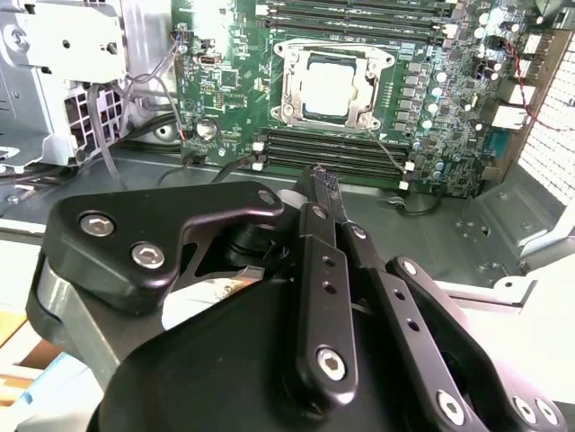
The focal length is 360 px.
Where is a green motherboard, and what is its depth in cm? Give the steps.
Position in the image: (302, 83)
Edge pixels: (179, 98), (517, 98)
Size in the image = 517 - 179 = 338 px
True size ≈ 29.5 cm
Distance = focal length × true size / size in the image = 360 × 29.5 / 338 = 31.4 cm
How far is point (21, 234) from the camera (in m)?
0.253
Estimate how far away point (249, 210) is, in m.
0.105
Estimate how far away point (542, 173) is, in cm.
26.2
